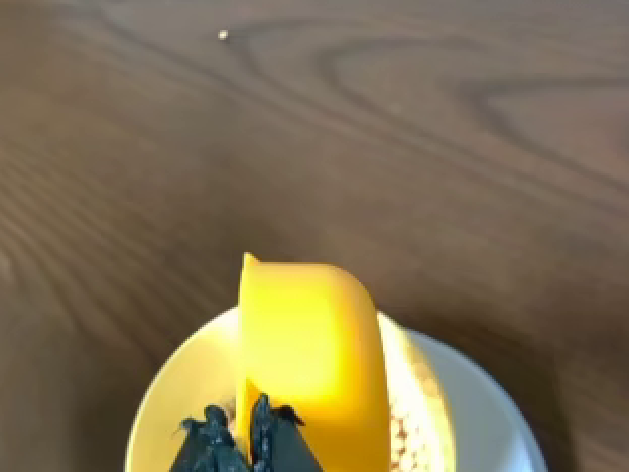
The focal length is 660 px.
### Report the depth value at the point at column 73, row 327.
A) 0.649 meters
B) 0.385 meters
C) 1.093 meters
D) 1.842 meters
B) 0.385 meters

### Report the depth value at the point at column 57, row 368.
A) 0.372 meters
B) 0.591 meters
A) 0.372 meters

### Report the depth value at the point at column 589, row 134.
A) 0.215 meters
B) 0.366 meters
B) 0.366 meters

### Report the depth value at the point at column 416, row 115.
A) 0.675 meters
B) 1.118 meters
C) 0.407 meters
C) 0.407 meters

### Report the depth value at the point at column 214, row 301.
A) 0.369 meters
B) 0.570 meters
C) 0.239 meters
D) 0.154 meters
A) 0.369 meters

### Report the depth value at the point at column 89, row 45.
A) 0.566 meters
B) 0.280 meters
A) 0.566 meters

